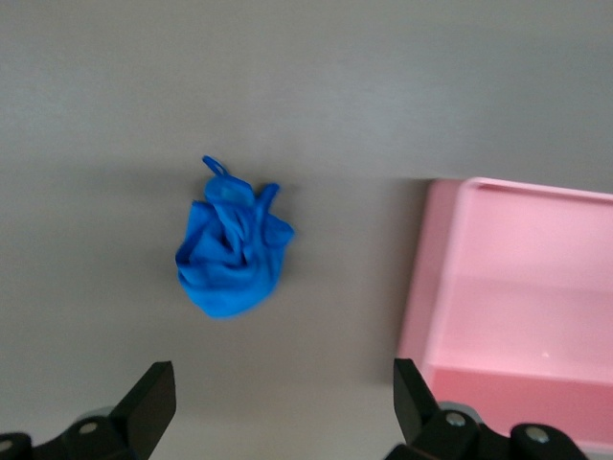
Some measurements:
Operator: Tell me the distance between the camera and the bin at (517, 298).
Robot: 16 inches.
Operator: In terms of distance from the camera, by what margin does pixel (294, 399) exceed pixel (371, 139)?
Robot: 3 inches.
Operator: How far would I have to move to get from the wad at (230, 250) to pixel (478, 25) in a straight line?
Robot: 13 inches.
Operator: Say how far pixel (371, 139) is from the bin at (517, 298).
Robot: 10 inches.
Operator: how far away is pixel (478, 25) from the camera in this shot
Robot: 14 inches.
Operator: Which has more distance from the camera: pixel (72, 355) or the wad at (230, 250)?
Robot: Pixel (72, 355).
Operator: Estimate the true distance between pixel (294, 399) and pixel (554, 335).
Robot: 12 inches.
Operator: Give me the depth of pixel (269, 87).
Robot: 14 inches.
